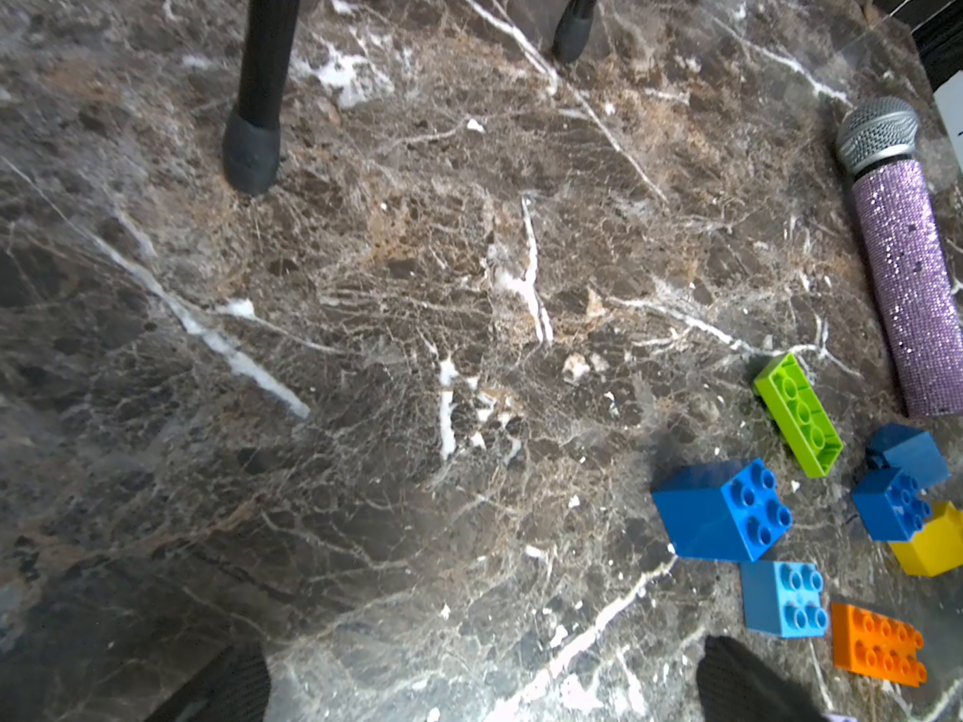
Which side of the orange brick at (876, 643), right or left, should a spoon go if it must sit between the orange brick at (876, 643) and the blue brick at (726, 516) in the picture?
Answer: left
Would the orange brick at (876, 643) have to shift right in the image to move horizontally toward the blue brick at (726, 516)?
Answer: no
